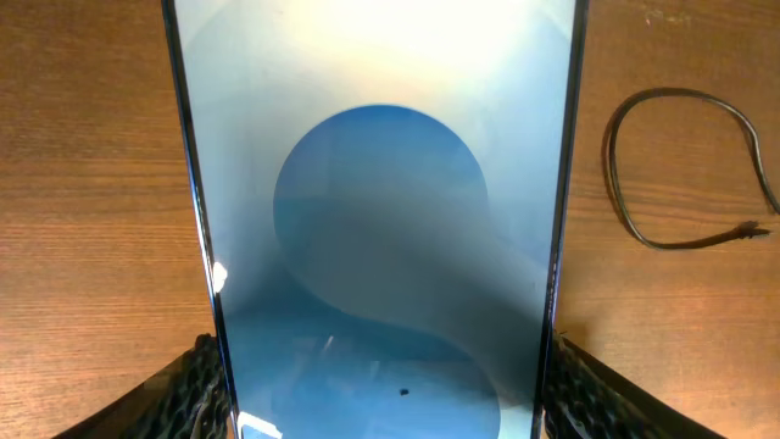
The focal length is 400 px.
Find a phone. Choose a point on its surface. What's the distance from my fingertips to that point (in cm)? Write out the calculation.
Where the fingertips would meet: at (386, 360), depth ≈ 9.5 cm
Phone: at (378, 110), depth ≈ 7.8 cm
Ahead = object depth - fingertip depth = 7.8 - 9.5 = -1.7 cm
Right of the fingertips ≈ -0.1 cm
Down from the fingertips ≈ -5.5 cm
Total distance = √(ahead² + right² + down²) = √((-1.7)² + (-0.1)² + (-5.5)²) = 5.8 cm
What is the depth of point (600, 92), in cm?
31.3
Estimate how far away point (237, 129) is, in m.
0.08
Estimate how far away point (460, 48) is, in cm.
7.5
